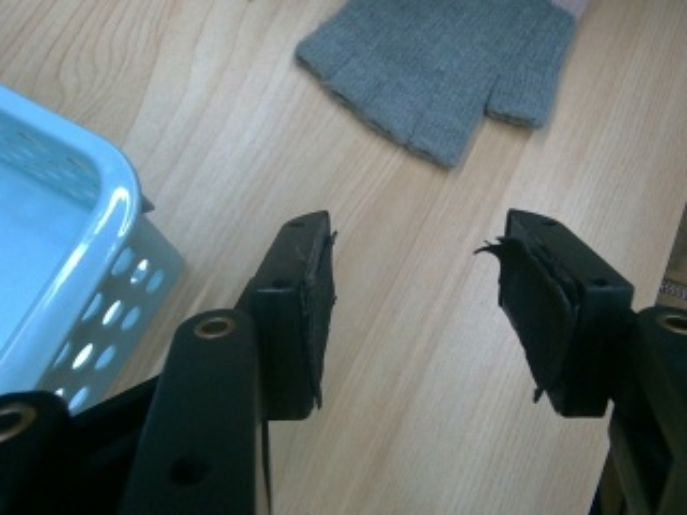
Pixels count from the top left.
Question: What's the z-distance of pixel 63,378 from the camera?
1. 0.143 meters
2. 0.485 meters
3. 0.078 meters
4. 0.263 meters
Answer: 1.

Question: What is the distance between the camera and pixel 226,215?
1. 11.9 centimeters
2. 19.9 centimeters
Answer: 2.

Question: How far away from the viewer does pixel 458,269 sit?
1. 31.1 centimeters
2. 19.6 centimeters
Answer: 2.

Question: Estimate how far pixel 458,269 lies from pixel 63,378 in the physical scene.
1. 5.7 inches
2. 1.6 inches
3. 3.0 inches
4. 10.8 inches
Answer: 1.

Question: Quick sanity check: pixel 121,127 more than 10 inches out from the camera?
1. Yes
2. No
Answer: 2.

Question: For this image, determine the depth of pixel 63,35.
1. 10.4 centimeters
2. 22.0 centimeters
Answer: 2.

